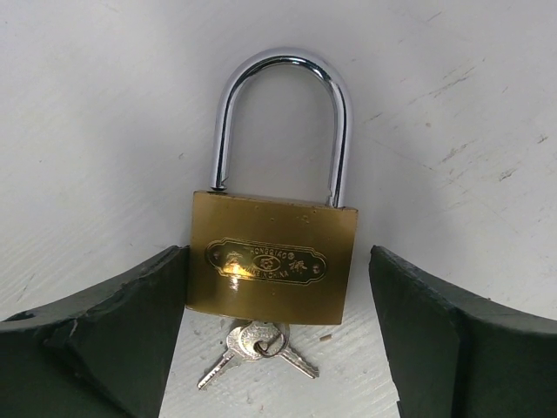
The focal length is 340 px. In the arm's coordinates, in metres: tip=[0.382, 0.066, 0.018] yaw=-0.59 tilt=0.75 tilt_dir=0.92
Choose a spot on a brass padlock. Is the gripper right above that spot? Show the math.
Brass padlock: at (270, 259)
Going straight down, the gripper lands at: (279, 253)
Gap right in the image ≈ -0.004 m
Gap up in the image ≈ 0.002 m
Image right, in the arm's axes = (cos(yaw), sin(yaw)) = (cos(-0.59), sin(-0.59)) = (0.831, -0.556)
Image up, in the arm's axes = (-sin(yaw), cos(yaw)) = (0.556, 0.831)
Move = gap right · image right + gap up · image up = -0.004 · (0.831, -0.556) + 0.002 · (0.556, 0.831) = (-0.002, 0.004) m
Goal = tip + move = (0.382, 0.066) + (-0.002, 0.004) = (0.380, 0.070) m
Length of the move = √((-0.002)² + 0.004²) = 0.004 m
Lined up (within 0.02 m)? 0.004 < 0.02, so yes
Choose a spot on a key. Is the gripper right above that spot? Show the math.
Key: at (235, 356)
Going straight down, the gripper lands at: (279, 253)
Gap right in the image ≈ -0.020 m
Gap up in the image ≈ -0.051 m
Image right, in the arm's axes = (cos(yaw), sin(yaw)) = (cos(-0.59), sin(-0.59)) = (0.831, -0.556)
Image up, in the arm's axes = (-sin(yaw), cos(yaw)) = (0.556, 0.831)
Move = gap right · image right + gap up · image up = -0.020 · (0.831, -0.556) + (-0.051) · (0.556, 0.831) = (-0.045, -0.031) m
Goal = tip + move = (0.382, 0.066) + (-0.045, -0.031) = (0.337, 0.035) m
Length of the move = √((-0.045)² + (-0.031)²) = 0.055 m
Lined up (within 0.02 m)? 0.055 ≥ 0.02, so no
